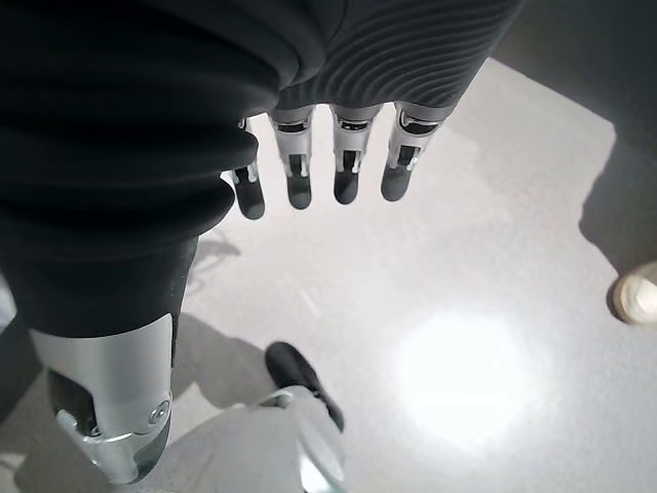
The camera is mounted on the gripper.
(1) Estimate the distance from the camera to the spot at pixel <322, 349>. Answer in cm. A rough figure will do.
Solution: 60cm.
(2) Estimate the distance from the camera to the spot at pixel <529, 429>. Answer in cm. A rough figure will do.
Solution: 55cm.
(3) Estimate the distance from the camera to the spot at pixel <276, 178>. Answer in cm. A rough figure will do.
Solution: 68cm.
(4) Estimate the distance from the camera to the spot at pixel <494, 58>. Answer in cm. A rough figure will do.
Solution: 69cm.
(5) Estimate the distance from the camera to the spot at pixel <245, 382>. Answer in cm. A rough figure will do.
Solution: 60cm.
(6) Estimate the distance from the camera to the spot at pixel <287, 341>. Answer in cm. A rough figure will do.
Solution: 61cm.
